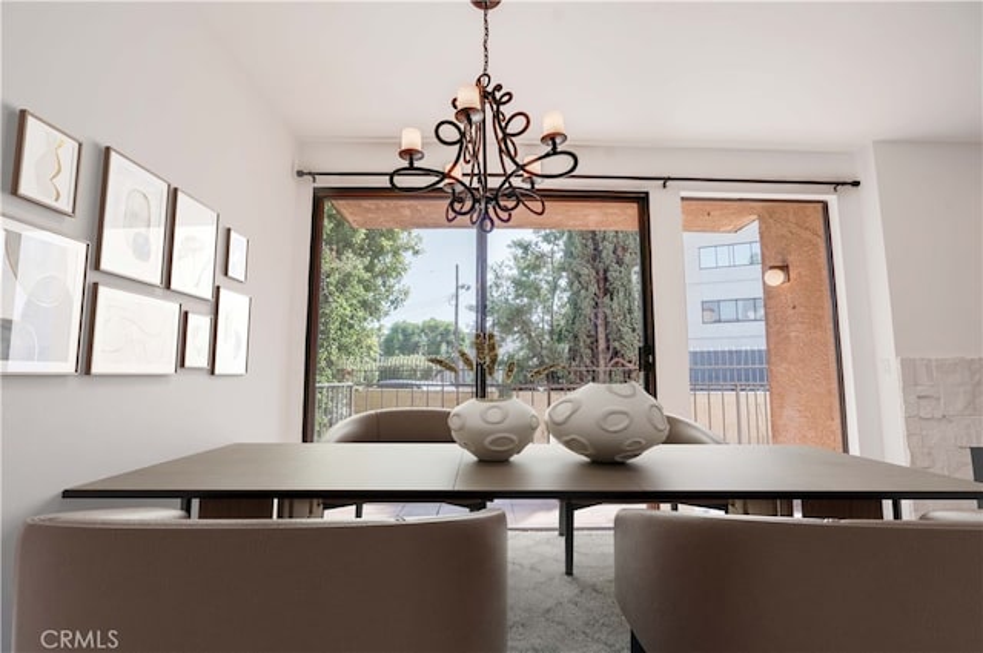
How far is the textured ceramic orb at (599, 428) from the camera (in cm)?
128.5
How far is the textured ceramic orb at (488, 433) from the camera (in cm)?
135.5
